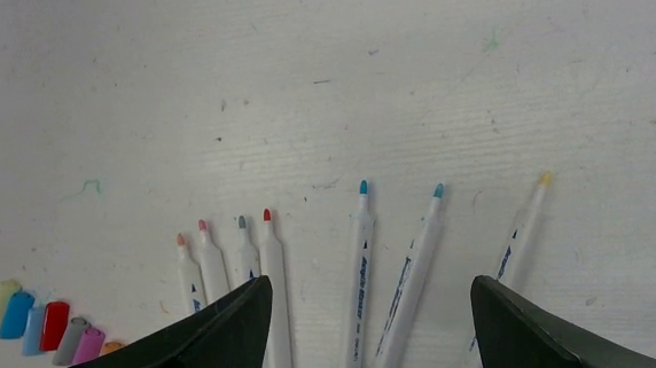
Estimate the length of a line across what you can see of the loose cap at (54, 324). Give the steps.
Real size ~ 3.2 cm
Edge pixels: (51, 351), (58, 302)
Apparent size = sqrt((58 - 51)**2 + (351 - 302)**2) = 49 px
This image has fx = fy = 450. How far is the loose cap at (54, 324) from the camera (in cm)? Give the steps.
Distance = focal length * real size / apparent size = 450 * 3.2 / 49 = 29.4 cm
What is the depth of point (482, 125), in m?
0.232
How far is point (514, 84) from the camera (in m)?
0.228
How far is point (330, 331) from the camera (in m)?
0.252
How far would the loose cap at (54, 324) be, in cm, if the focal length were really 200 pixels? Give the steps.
Distance = focal length * real size / apparent size = 200 * 3.2 / 49 = 13.1 cm
